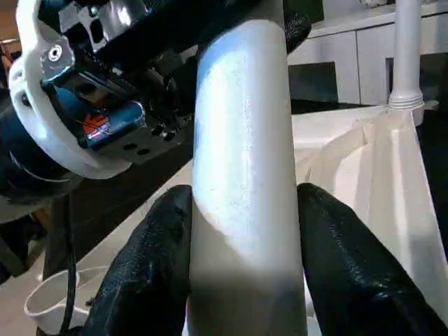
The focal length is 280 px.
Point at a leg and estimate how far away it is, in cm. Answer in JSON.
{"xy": [241, 155], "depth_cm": 9.1}
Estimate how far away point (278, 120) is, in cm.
9.8
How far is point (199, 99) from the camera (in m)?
0.109
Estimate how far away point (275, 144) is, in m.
0.094
